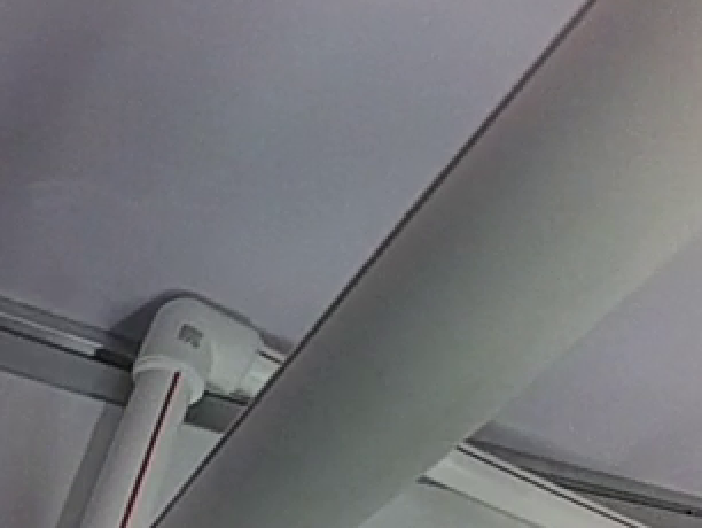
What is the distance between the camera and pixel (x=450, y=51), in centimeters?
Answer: About 28.4 centimeters
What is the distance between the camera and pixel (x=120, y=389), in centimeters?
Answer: About 34.9 centimeters
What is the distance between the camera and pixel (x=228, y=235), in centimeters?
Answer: About 34.0 centimeters
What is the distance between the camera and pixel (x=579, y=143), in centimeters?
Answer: About 7.0 centimeters
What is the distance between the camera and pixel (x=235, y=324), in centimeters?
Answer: About 37.0 centimeters
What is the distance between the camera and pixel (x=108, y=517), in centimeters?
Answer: About 29.2 centimeters
